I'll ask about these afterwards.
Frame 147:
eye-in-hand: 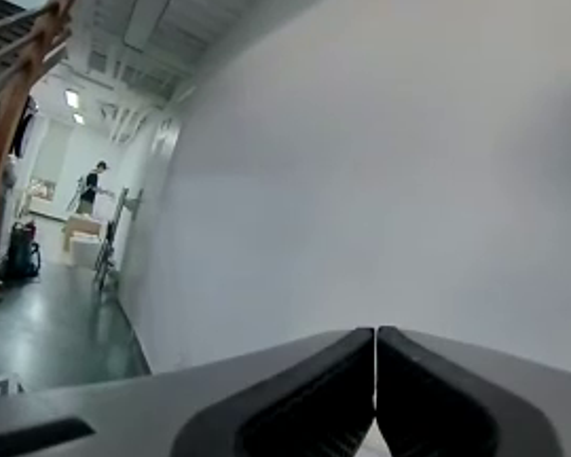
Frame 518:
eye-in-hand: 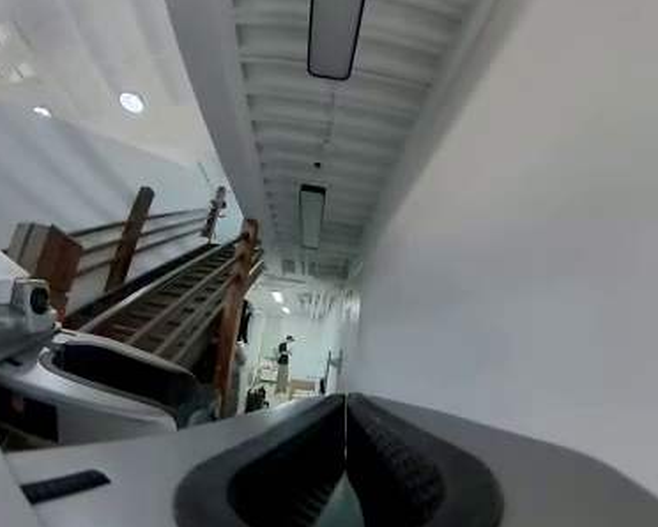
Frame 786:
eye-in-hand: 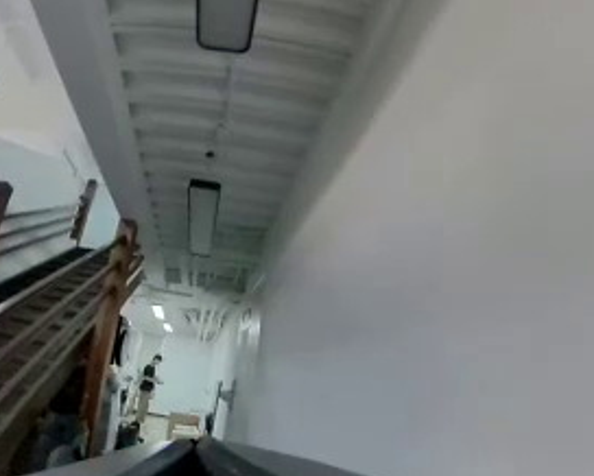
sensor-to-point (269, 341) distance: 225.9cm
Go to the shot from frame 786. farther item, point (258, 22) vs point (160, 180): point (160, 180)
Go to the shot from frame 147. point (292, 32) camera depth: 125.6cm
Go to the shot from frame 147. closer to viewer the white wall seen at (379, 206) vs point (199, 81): the white wall seen at (379, 206)
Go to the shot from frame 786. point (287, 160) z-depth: 221.5cm
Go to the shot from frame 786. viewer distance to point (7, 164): 251.8cm
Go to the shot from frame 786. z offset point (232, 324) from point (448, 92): 271.0cm
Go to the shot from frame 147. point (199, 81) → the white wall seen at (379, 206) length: 239.9cm
